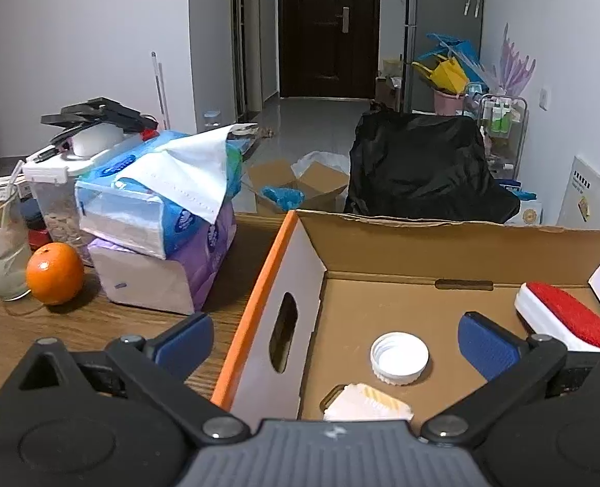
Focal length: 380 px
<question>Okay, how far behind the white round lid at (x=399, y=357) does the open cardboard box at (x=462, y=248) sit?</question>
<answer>64 mm.</answer>
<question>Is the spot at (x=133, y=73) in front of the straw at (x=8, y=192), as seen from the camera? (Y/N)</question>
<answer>N.</answer>
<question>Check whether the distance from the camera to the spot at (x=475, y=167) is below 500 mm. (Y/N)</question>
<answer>N.</answer>
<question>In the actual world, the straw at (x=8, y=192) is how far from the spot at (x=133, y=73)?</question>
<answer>2453 mm.</answer>
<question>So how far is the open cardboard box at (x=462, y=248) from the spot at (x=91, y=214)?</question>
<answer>322 mm.</answer>
